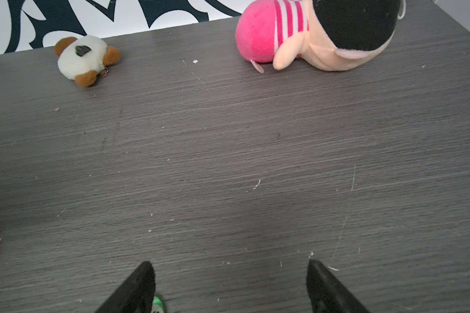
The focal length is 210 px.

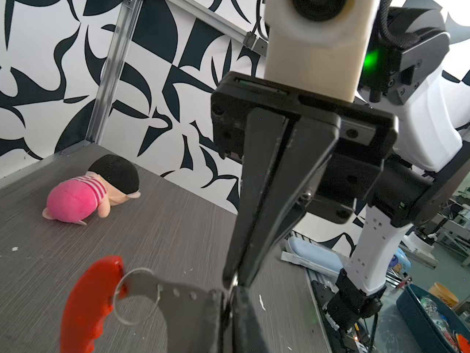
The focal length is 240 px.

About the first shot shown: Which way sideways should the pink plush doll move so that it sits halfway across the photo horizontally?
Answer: left
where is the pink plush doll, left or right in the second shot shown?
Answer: left
